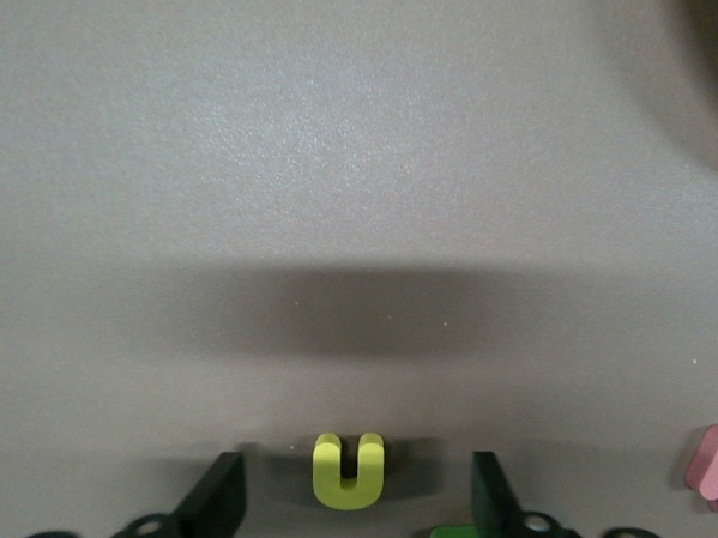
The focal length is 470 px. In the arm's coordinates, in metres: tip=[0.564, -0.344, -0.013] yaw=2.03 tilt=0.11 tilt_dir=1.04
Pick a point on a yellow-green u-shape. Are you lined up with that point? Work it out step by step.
Yellow-green u-shape: at (342, 494)
Where the gripper would land: (358, 468)
Gap right in the picture ≈ -0.006 m
Gap up in the picture ≈ -0.003 m
Picture right, in the arm's axes = (cos(yaw), sin(yaw)) = (cos(2.03), sin(2.03)) = (-0.443, 0.896)
Picture up, in the arm's axes = (-sin(yaw), cos(yaw)) = (-0.896, -0.443)
Move = gap right × picture right + gap up × picture up = -0.006 × (-0.443, 0.896) + (-0.003) × (-0.896, -0.443) = (0.005, -0.004) m
New position = tip + move = (0.564, -0.344) + (0.005, -0.004) = (0.569, -0.348) m
Distance to move = √(0.005² + (-0.004)²) = 0.006 m
Lined up (within 0.02 m)? 0.006 < 0.02, so yes
